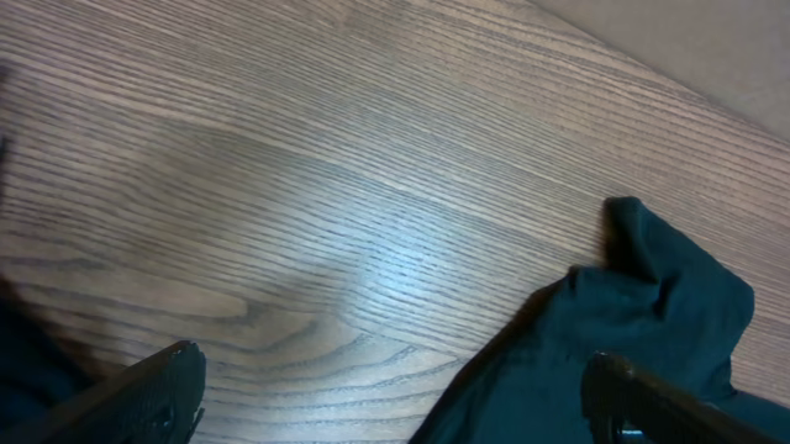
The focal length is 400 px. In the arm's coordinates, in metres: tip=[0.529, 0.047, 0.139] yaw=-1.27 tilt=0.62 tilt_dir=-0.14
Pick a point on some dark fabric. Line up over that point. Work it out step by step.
Dark fabric: at (657, 308)
Spot straight below the gripper: (321, 304)
Offset right in the image ≈ 0.237 m
Offset up in the image ≈ -0.006 m
Image right, in the arm's axes = (cos(yaw), sin(yaw)) = (cos(-1.27), sin(-1.27)) = (0.296, -0.955)
Image up, in the arm's axes = (-sin(yaw), cos(yaw)) = (0.955, 0.296)
Move = offset right × image right + offset up × image up = 0.237 × (0.296, -0.955) + (-0.006) × (0.955, 0.296) = (0.064, -0.228) m
New position = tip + move = (0.529, 0.047) + (0.064, -0.228) = (0.593, -0.181) m
Length of the move = √(0.064² + (-0.228)²) = 0.237 m
Already lined up (within 0.02 m)? 0.237 ≥ 0.02, so no
